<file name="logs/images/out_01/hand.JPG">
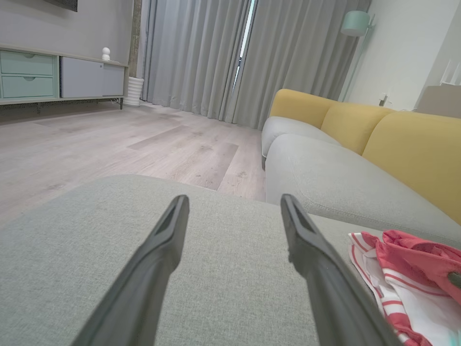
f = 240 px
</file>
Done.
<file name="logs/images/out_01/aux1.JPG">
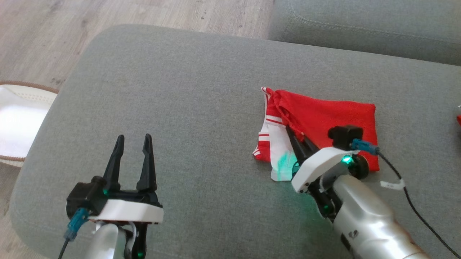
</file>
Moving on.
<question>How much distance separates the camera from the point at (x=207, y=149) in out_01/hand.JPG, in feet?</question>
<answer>6.8</answer>
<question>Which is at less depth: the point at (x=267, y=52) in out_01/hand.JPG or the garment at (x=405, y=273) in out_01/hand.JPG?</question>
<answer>garment at (x=405, y=273) in out_01/hand.JPG</answer>
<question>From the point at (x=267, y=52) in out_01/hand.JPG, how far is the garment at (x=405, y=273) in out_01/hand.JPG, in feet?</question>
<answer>12.0</answer>
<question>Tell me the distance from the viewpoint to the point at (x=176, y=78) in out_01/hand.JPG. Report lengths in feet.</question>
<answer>12.0</answer>
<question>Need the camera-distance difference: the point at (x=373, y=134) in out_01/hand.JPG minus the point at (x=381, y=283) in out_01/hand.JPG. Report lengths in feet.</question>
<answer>4.1</answer>
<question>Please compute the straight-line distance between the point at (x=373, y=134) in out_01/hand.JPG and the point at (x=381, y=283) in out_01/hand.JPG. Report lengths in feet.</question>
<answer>5.0</answer>
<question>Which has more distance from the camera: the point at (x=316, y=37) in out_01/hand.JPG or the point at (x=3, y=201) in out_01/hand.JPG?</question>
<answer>point at (x=316, y=37) in out_01/hand.JPG</answer>
